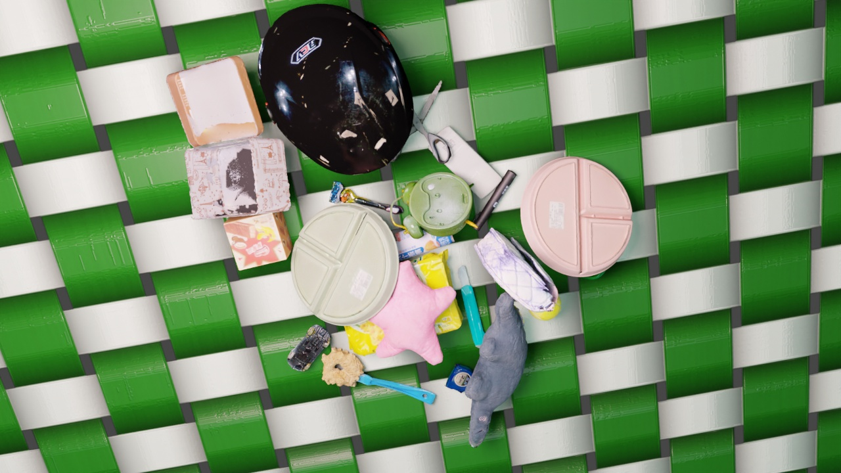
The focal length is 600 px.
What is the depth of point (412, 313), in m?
1.08
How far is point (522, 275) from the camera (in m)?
1.07
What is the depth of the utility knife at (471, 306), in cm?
122.1
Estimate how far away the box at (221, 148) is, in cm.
103.7
